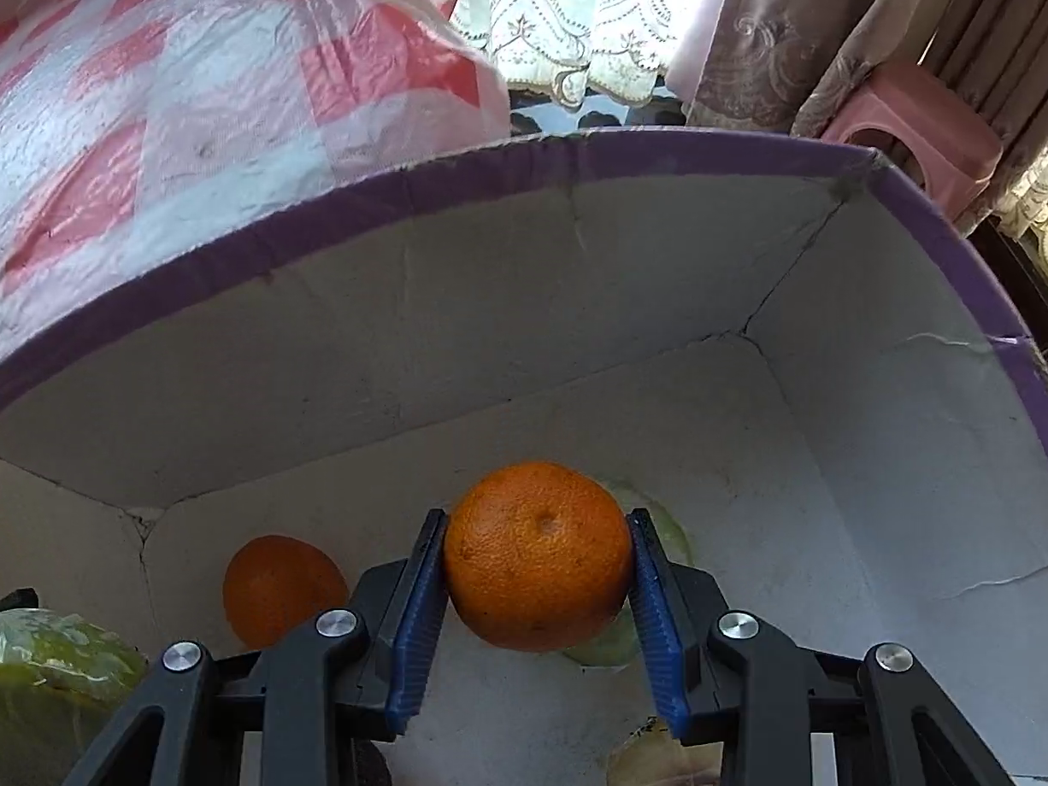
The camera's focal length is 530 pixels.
**Is the orange near (537, 540) more than 91 mm in width?
a. No
b. Yes**
a

**Direction check: does moving the orange near (537, 540) to the pink stool near (903, 101) mean going left or right in the image?
a. left
b. right**
b

**Ignoring left and right, is the orange near (537, 540) up or down from the pink stool near (903, 101) in the picture?
a. up
b. down**
b

